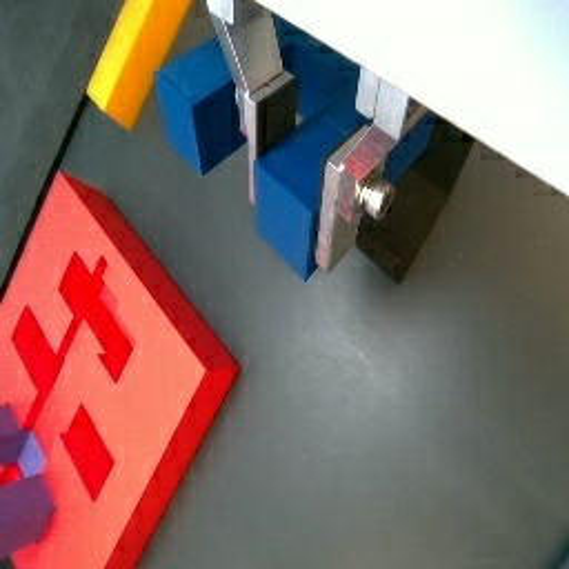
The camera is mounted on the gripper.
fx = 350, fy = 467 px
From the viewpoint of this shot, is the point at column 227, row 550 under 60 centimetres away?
Yes
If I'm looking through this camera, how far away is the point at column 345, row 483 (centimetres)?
25.5 centimetres
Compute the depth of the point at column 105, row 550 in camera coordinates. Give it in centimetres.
27.1 centimetres
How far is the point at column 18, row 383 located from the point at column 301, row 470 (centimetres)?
27.9 centimetres
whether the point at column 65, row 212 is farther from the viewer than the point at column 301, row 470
Yes
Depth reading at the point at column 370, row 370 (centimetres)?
25.7 centimetres
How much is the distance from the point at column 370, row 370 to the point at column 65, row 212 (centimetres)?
29.8 centimetres
